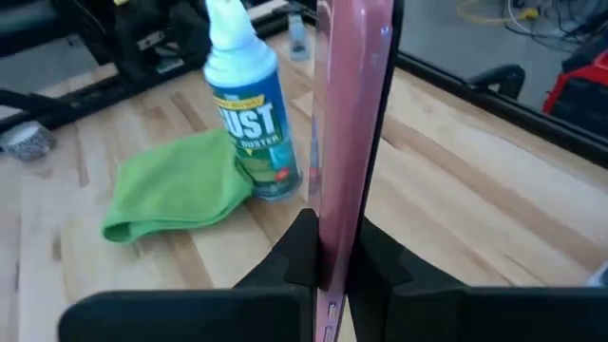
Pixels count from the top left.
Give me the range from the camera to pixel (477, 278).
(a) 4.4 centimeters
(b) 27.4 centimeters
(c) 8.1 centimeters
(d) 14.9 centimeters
b
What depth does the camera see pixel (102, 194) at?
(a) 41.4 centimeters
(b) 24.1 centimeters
a
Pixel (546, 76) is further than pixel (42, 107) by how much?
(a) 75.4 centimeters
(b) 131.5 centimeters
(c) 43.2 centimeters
b
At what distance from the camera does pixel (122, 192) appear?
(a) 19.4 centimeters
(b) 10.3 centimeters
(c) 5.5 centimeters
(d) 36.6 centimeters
d
